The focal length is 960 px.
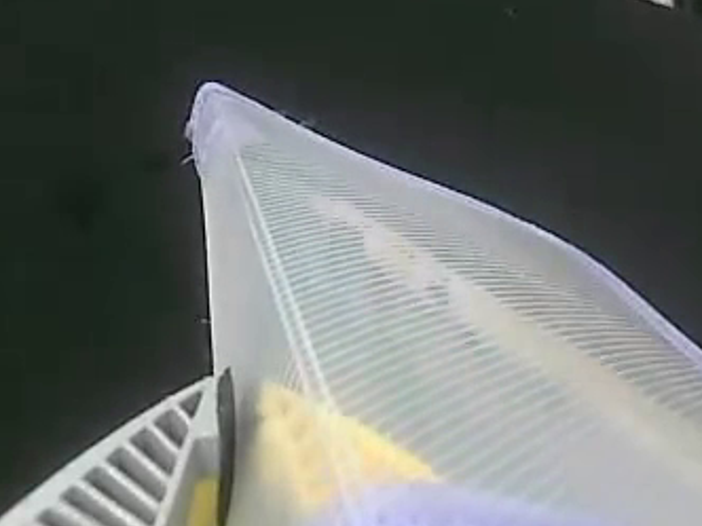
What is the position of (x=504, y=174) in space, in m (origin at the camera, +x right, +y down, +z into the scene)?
(0.063, -0.037, 0.396)

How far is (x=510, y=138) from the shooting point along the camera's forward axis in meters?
0.405

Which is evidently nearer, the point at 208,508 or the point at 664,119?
the point at 208,508

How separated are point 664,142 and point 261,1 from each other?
18.9 centimetres

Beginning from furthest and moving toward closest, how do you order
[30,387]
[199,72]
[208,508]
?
1. [199,72]
2. [30,387]
3. [208,508]

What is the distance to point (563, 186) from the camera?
0.403 m

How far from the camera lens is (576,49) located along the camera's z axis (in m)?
0.434

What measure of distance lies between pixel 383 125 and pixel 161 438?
28.4 cm

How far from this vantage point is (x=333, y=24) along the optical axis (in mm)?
401

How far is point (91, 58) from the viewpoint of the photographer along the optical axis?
0.359 m

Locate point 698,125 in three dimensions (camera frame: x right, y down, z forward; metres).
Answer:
(0.158, -0.063, 0.439)

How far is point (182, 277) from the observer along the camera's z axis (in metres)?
0.334

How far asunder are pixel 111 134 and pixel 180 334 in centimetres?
8.1

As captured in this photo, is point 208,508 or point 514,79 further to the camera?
point 514,79

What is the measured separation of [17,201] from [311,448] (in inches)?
9.45

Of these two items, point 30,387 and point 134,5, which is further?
point 134,5

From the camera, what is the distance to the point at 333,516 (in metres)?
0.101

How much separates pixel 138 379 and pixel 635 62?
27.1cm

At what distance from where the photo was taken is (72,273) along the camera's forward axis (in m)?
0.322

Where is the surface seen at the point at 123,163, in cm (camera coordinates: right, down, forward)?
(-8.2, -3.6, 34.5)

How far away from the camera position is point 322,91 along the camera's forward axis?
1.265 feet

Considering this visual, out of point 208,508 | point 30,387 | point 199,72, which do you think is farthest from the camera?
point 199,72
